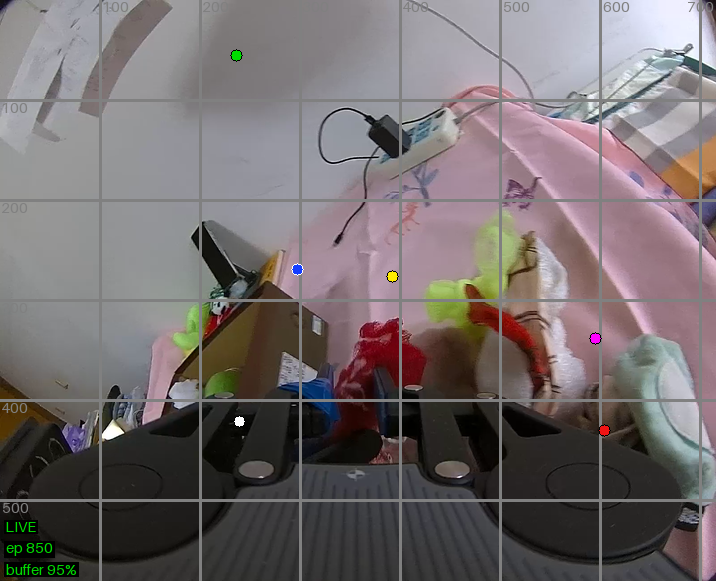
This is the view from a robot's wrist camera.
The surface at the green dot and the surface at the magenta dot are 681 mm apart.
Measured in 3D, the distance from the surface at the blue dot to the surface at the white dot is 583 mm.
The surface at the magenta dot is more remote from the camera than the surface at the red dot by 69 mm.
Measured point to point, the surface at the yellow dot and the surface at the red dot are 314 mm apart.
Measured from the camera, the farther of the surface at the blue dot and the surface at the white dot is the surface at the blue dot.
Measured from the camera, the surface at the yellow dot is 411 mm away.
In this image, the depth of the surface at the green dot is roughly 477 mm.
